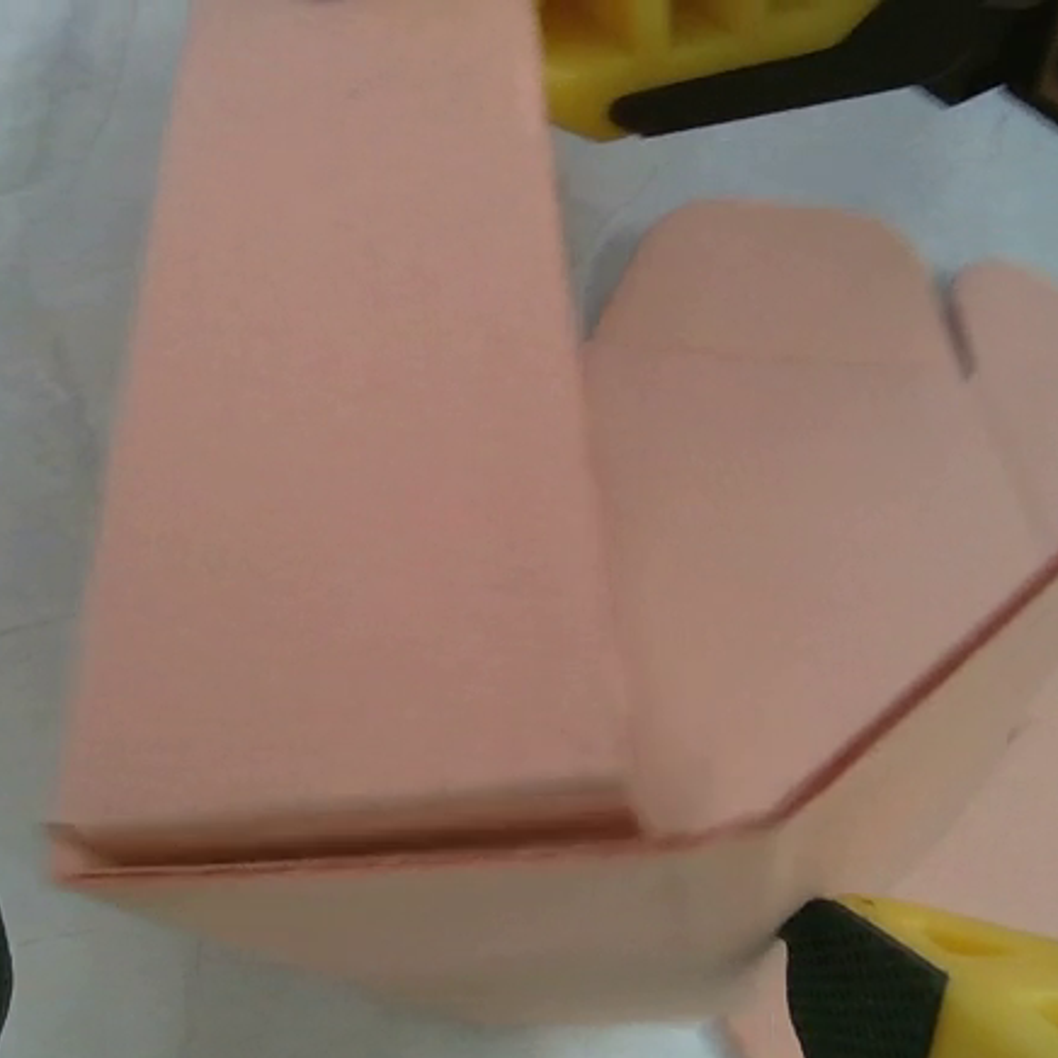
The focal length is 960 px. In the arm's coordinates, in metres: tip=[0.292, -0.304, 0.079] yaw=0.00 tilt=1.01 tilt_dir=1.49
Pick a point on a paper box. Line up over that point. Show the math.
Paper box: pixel (357, 486)
Spot straight below the gripper: (399, 946)
Gap right in the image: about -0.009 m
Gap up in the image: about 0.025 m
Image right, in the arm's axes = (cos(yaw), sin(yaw)) = (cos(0.00), sin(0.00)) = (1.000, 0.000)
Image up, in the arm's axes = (-sin(yaw), cos(yaw)) = (0.000, 1.000)
Move = gap right * image right + gap up * image up = -0.009 * (1.000, 0.000) + 0.025 * (0.000, 1.000) = (-0.009, 0.025) m
Target = tip + move = (0.292, -0.304) + (-0.009, 0.025) = (0.283, -0.279) m
Distance to move = sqrt((-0.009)^2 + 0.025^2) = 0.027 m
Lined up already (within 0.02 m)? 0.027 >= 0.02, so no
